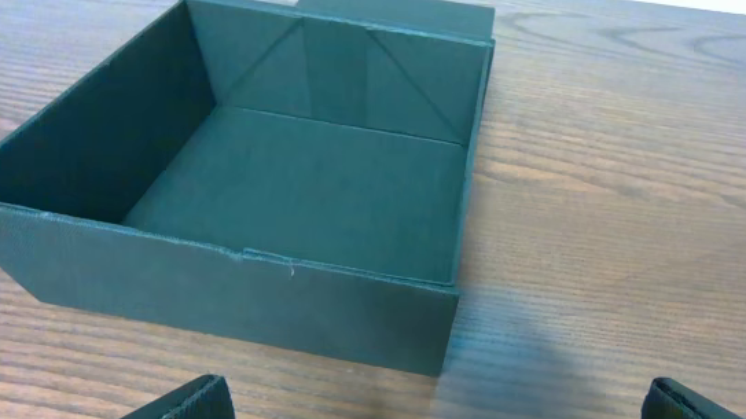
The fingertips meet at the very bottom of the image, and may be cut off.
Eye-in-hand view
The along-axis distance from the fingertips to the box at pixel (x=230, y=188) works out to 20 cm.
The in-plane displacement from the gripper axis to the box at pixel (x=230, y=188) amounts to 13 cm left and 2 cm down.
